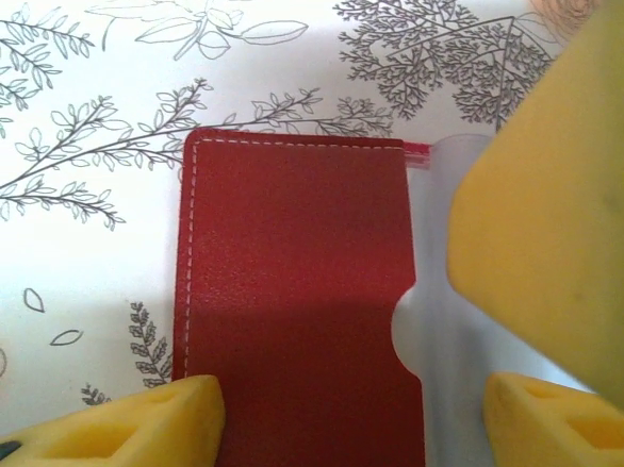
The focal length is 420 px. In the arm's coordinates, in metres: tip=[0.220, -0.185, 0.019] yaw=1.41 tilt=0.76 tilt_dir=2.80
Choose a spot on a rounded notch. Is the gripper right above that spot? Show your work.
Rounded notch: pixel (408, 328)
Going straight down, the gripper lands at: (348, 391)
Error right in the picture ≈ 0.015 m
Error up in the picture ≈ 0.016 m
Picture right, in the arm's axes = (cos(yaw), sin(yaw)) = (cos(1.41), sin(1.41)) = (0.160, 0.987)
Picture up, in the arm's axes = (-sin(yaw), cos(yaw)) = (-0.987, 0.160)
Move = error right · picture right + error up · picture up = 0.015 · (0.160, 0.987) + 0.016 · (-0.987, 0.160) = (-0.013, 0.017) m
New position = tip + move = (0.220, -0.185) + (-0.013, 0.017) = (0.207, -0.168) m
Distance to move = √((-0.013)² + 0.017²) = 0.021 m
Lined up (within 0.02 m)? 0.021 ≥ 0.02, so no
